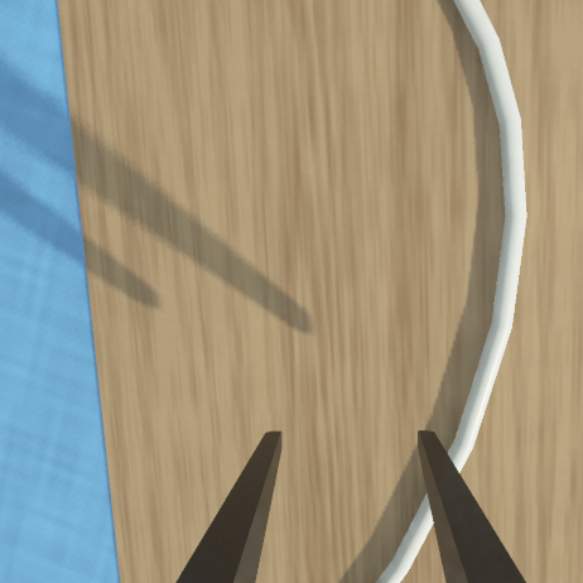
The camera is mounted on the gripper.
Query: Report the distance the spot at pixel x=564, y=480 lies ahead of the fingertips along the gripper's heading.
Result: About 1.2 cm, forward only.
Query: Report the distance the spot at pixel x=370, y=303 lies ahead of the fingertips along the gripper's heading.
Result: About 2.2 cm, forward only.
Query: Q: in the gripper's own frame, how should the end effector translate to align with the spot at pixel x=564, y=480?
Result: Adjust 5.6 cm to the right and 1.8 cm down.
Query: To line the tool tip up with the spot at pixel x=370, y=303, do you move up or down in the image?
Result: Up, in its own frame.
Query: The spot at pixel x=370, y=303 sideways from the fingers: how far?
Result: Probably 0.5 cm to the right.
